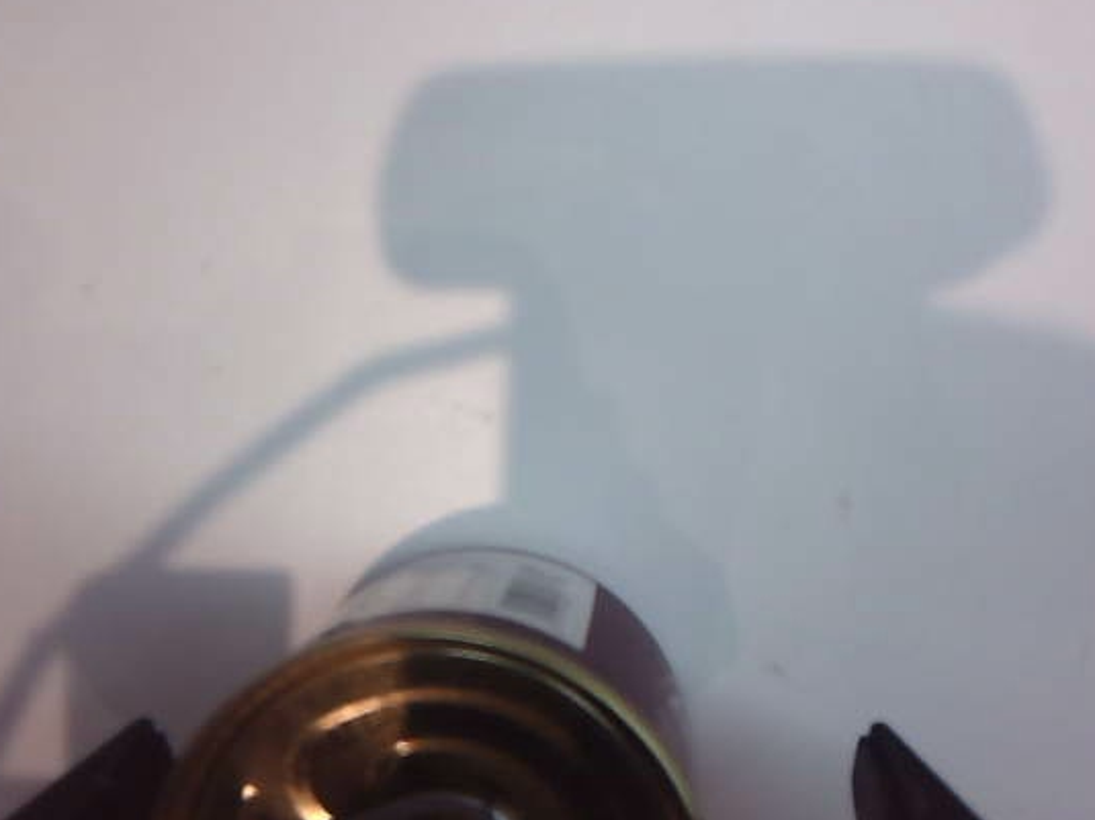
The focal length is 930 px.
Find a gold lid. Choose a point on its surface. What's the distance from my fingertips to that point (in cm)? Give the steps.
Where the fingertips would meet: pixel (518, 757), depth ≈ 9.6 cm
Gold lid: pixel (541, 782), depth ≈ 9.3 cm
Ahead = object depth − fingertip depth = 9.3 − 9.6 = -0.3 cm
Right of the fingertips ≈ 0.3 cm
Down from the fingertips ≈ 0.2 cm
Straight-line distance = √(ahead² + right² + down²) = √((-0.3)² + 0.3² + 0.2²) = 0.5 cm
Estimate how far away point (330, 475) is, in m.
0.13
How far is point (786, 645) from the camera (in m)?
0.13
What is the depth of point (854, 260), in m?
0.12
